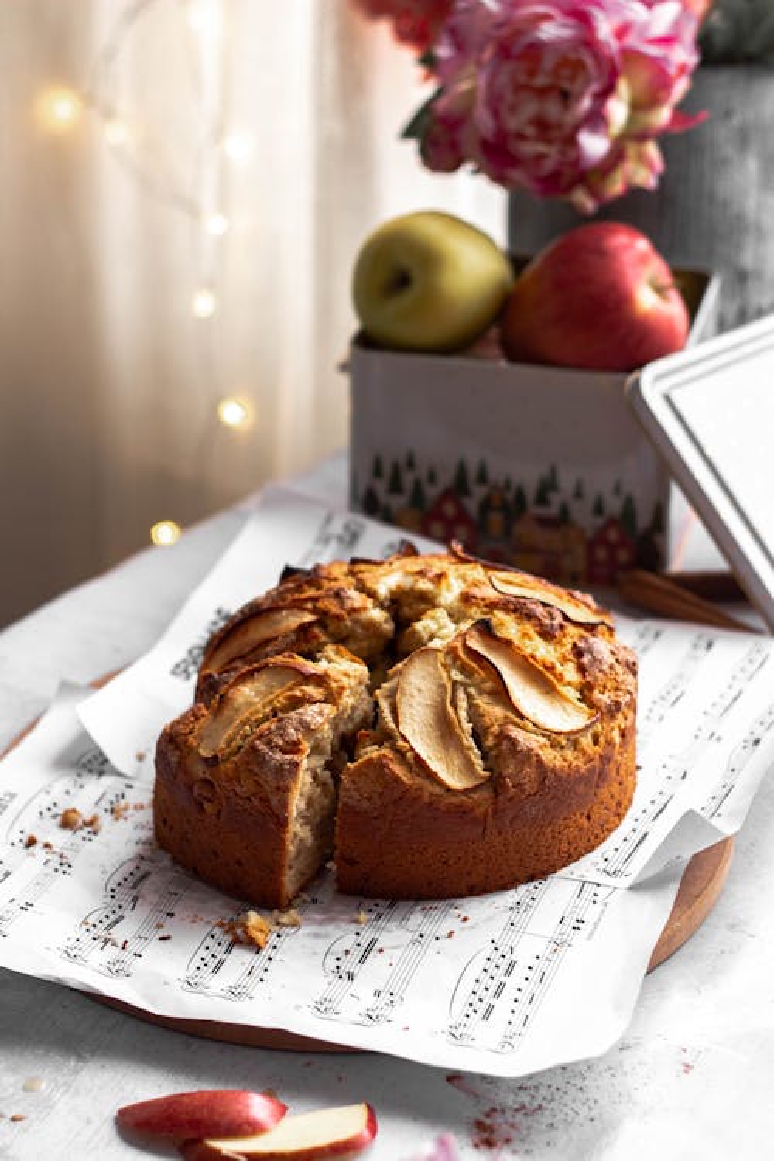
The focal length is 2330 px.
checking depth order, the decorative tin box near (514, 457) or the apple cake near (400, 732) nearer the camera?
The apple cake is nearer.
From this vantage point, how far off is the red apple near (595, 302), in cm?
Approximately 109.6 cm.
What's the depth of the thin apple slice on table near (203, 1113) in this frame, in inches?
Looks like 31.0 in.
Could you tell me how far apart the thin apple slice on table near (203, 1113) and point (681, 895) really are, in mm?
Close to 205 mm.
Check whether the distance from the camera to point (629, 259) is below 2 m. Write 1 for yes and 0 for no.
1
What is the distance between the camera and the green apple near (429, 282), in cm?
That's 111.2 cm.
